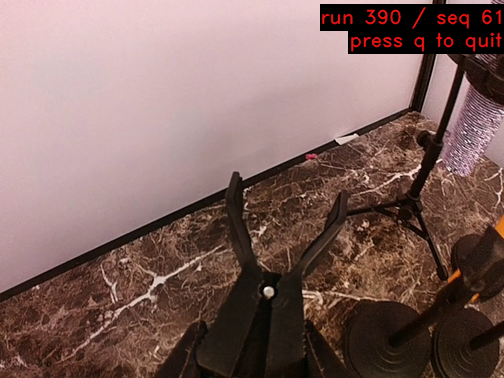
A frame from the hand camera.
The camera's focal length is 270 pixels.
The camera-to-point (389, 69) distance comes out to 0.523m.
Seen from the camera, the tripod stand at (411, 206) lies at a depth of 0.325m.
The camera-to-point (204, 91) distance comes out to 0.342m.
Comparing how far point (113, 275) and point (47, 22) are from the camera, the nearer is point (47, 22).
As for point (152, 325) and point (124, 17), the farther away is point (152, 325).
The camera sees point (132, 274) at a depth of 0.340m.
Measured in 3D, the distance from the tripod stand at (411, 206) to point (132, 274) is 0.398m.
